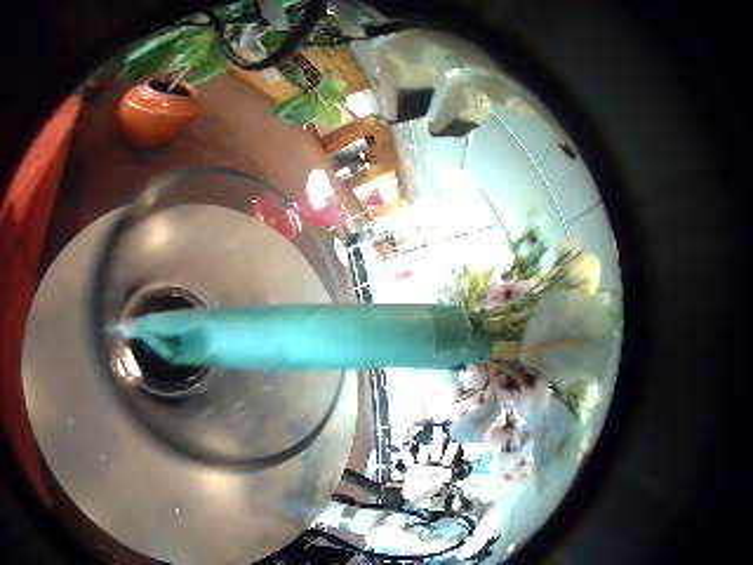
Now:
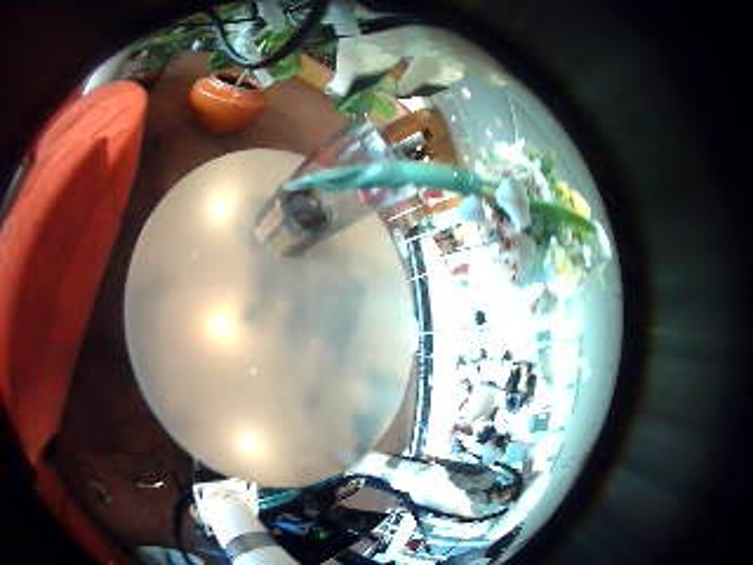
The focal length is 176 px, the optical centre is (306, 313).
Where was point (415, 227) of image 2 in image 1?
[356, 234]
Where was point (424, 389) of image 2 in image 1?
[380, 391]
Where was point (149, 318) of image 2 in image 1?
out of view
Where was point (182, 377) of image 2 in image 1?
out of view
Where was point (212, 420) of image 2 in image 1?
out of view
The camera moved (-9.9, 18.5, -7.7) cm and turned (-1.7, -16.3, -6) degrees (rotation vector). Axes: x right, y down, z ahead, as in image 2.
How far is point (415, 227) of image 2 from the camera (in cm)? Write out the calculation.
Match in image 1: (356, 234)
Lens distortion: too large to triangulate
Depth ≈ 311.8 cm
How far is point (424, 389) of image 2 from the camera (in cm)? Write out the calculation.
Match in image 1: (380, 391)
Lens distortion: too large to triangulate
Depth ≈ 246.2 cm
